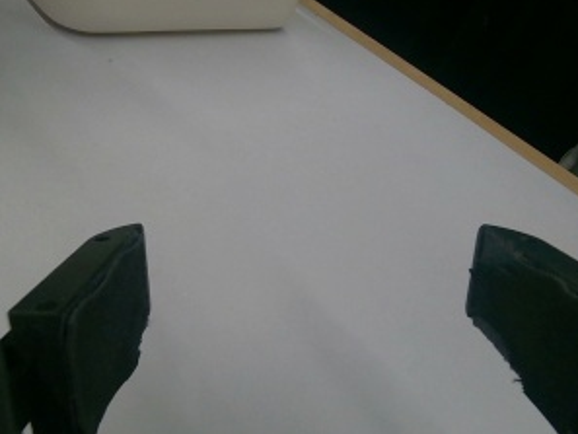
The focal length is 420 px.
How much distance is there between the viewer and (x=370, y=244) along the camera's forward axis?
9.52 inches

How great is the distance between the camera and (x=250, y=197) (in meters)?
0.237

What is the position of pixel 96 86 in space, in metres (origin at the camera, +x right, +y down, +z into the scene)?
(-0.124, -0.084, 0.268)

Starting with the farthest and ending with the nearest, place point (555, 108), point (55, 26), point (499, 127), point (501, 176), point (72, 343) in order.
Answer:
point (555, 108) > point (499, 127) > point (501, 176) > point (55, 26) > point (72, 343)

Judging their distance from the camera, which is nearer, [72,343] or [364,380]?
[72,343]

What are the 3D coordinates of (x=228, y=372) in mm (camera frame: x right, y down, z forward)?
(-23, 60, 161)

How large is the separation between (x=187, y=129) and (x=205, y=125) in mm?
14

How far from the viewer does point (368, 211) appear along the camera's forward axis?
0.263 meters

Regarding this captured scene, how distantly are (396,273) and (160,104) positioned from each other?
0.183m

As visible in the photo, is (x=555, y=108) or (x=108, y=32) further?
(x=555, y=108)

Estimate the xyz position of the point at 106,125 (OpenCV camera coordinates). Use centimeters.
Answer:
(-10.7, -5.3, 24.2)

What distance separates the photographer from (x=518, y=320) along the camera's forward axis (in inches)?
3.26

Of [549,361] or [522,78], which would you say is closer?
[549,361]

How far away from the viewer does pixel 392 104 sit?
0.392 meters

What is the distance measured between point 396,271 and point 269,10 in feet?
0.953

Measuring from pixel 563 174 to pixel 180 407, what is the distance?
46.1cm

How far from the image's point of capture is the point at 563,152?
152.3 centimetres

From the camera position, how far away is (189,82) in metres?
0.307

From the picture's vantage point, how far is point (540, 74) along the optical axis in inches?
58.15

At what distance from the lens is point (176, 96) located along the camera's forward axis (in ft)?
0.946

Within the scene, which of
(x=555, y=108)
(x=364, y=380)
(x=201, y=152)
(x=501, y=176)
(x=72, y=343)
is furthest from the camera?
(x=555, y=108)

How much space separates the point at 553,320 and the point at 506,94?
1722mm
